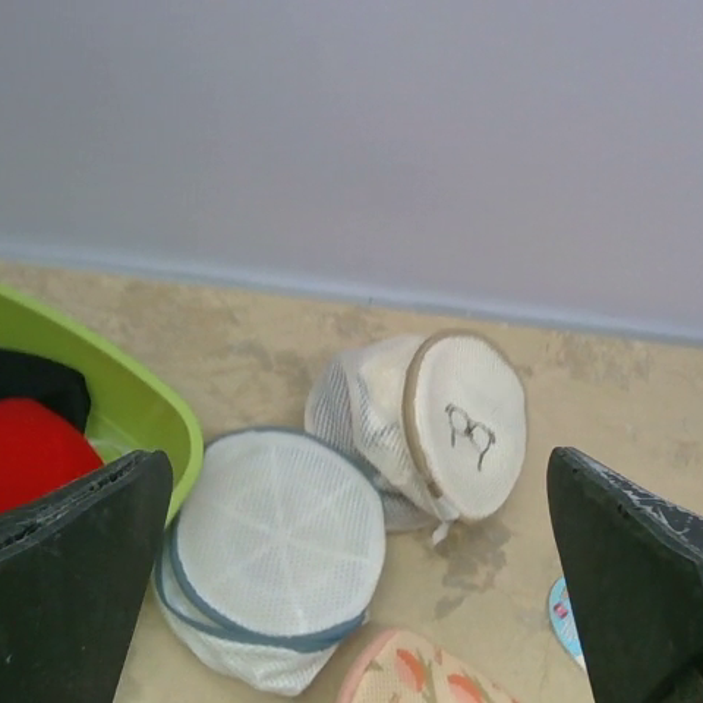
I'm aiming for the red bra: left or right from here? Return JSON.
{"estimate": "left"}

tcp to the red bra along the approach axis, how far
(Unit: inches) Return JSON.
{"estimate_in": 4.7}

